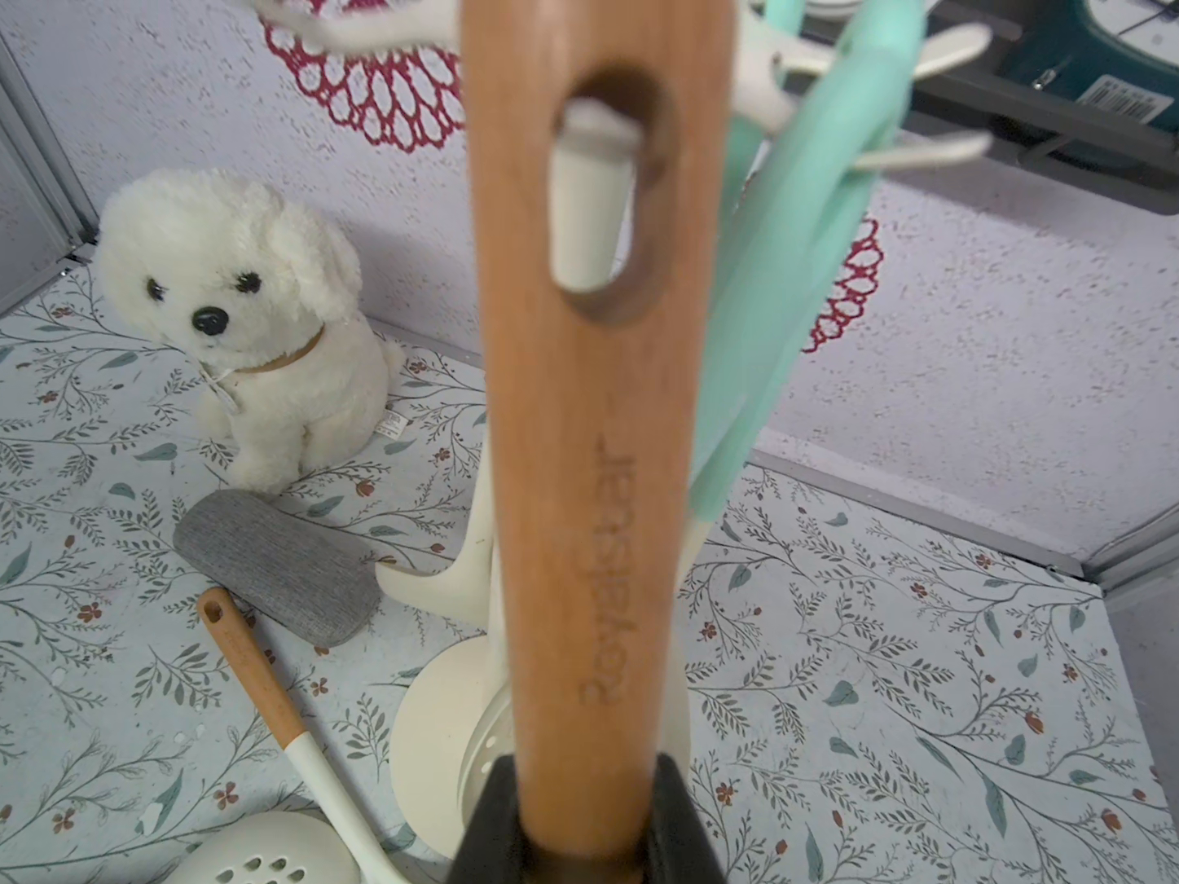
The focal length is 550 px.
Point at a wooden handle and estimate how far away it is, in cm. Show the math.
Pixel: (223, 619)
Edge pixels: (206, 591), (294, 739)
Span in pixels = √((294 - 206)² + (739 - 591)²) = 172 px
Real span ≈ 12.1 cm
Depth = focal length · real span / span in pixels = 550 · 12.1 / 172 = 38.7 cm
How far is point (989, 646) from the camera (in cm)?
50.2
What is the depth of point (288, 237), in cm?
35.4
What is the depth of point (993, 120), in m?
0.28
